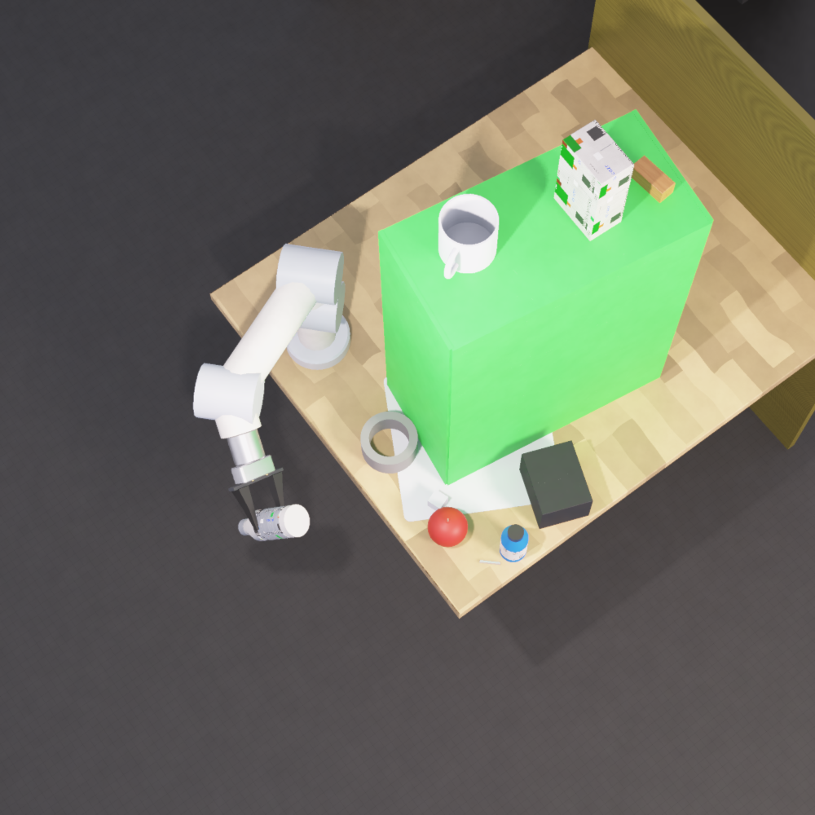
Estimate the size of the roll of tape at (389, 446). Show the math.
Physical size ~ 11.6 cm
Edges: (389, 411), (389, 473)
Size in the image = 473 - 411 = 62 px
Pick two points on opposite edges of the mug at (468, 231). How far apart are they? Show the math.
Physical size ~ 12.0 cm
Edges: (468, 194), (468, 272)
Size in the image = 272 - 194 = 78 px
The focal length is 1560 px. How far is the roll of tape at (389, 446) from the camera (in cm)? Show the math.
Distance = focal length * physical size / size in the image = 1560 * 11.6 / 62 = 291.9 cm
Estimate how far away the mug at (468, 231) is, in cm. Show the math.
Distance = focal length * physical size / size in the image = 1560 * 12.0 / 78 = 240.0 cm
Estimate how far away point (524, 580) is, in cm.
356.2
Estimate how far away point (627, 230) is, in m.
2.466
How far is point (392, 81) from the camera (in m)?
4.086
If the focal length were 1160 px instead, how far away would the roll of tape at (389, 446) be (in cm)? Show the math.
Distance = focal length * physical size / size in the image = 1160 * 11.6 / 62 = 217.0 cm
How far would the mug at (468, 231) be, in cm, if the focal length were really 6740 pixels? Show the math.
Distance = focal length * physical size / size in the image = 6740 * 12.0 / 78 = 1036.9 cm
